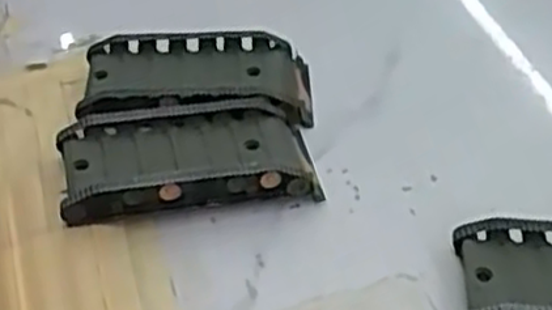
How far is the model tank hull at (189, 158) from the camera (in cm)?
34.5
